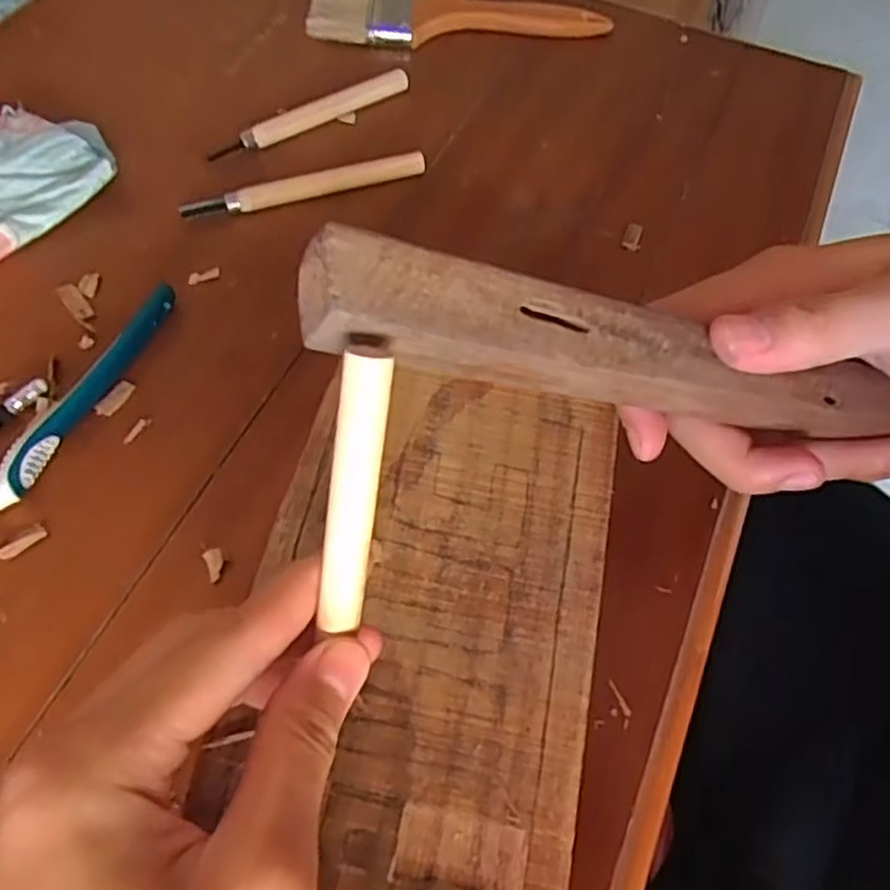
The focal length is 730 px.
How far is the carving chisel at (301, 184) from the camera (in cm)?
38.3
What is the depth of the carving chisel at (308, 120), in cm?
41.4
